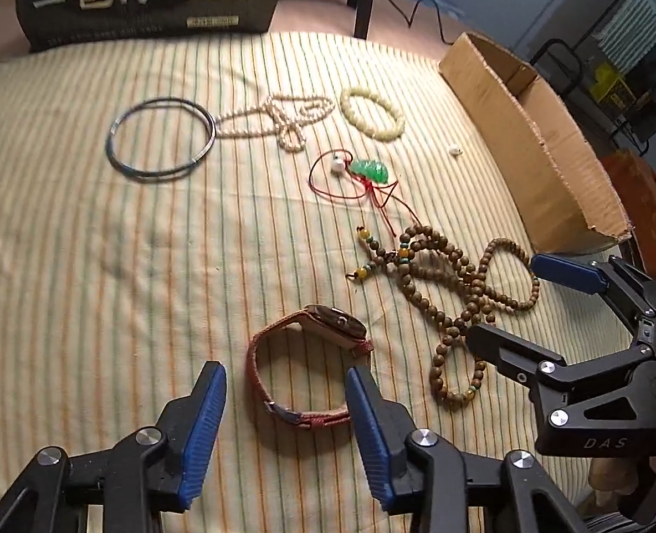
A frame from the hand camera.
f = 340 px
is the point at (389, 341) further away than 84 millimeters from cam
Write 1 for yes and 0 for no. 1
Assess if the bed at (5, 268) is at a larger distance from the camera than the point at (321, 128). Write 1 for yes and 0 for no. 0
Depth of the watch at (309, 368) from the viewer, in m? The camera is 0.164 meters from the watch at (309, 368).
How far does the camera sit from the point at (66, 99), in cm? I'd say 16.9 centimeters.
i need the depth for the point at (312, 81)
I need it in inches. That's 10.0 inches.
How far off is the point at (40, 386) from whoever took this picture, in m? It's 0.111 meters away.
